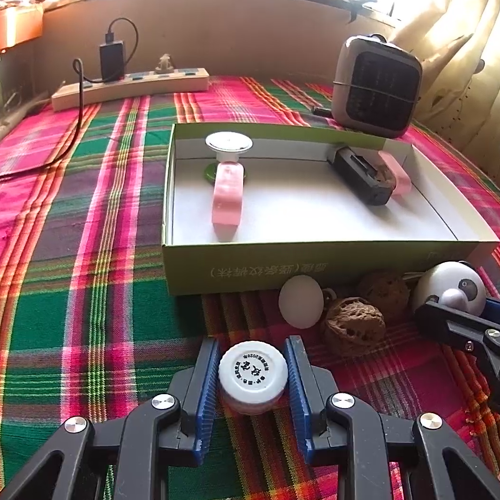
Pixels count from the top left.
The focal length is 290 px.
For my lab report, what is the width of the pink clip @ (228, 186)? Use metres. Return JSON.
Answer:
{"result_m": 0.017}
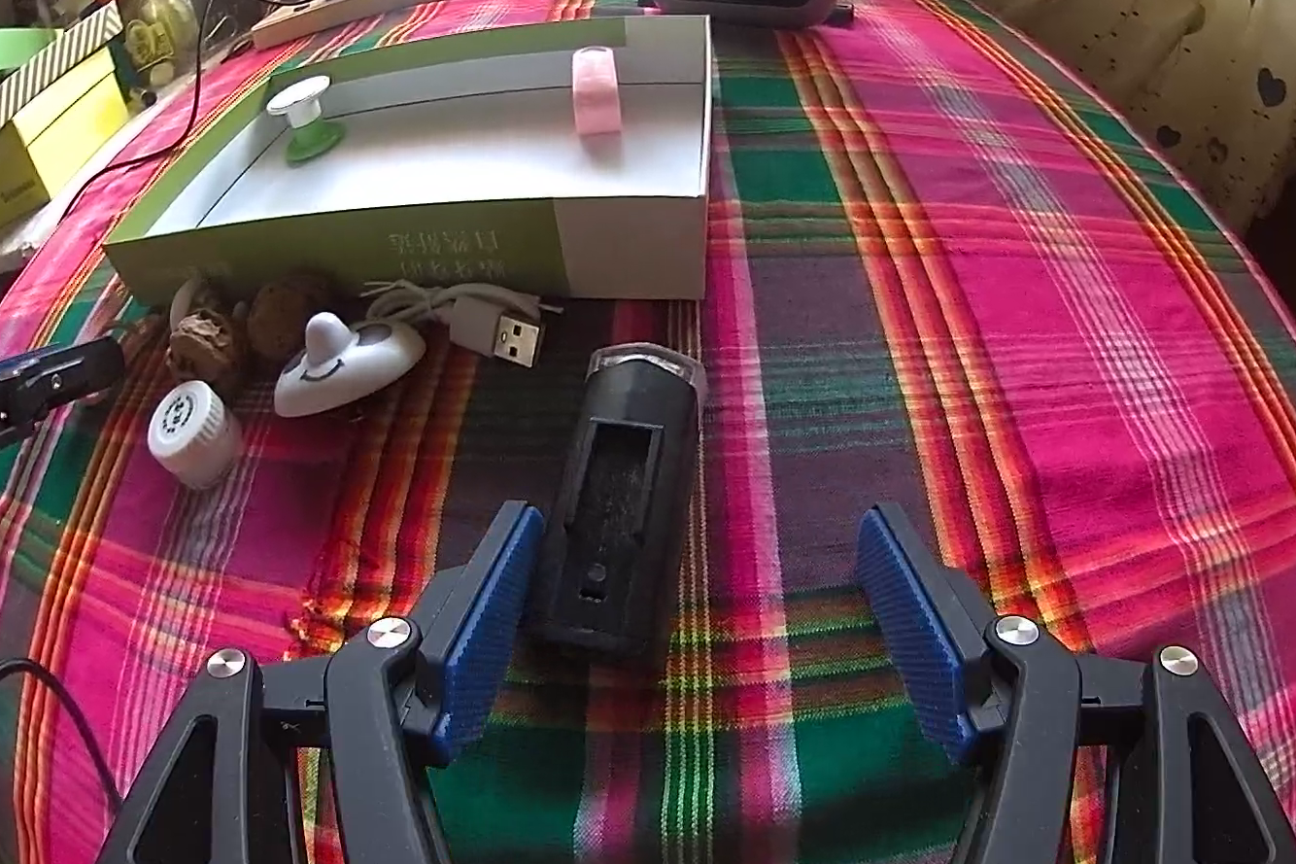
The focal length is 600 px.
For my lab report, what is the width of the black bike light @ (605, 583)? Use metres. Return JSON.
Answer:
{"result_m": 0.025}
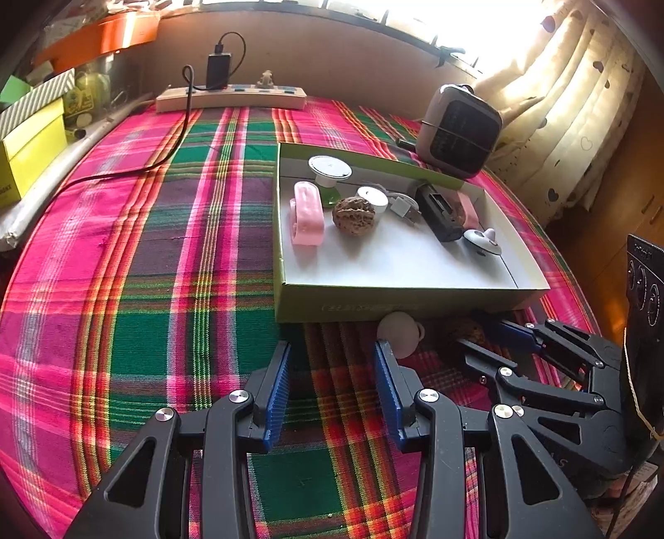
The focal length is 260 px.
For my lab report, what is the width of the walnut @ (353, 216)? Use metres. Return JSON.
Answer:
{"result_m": 0.030}
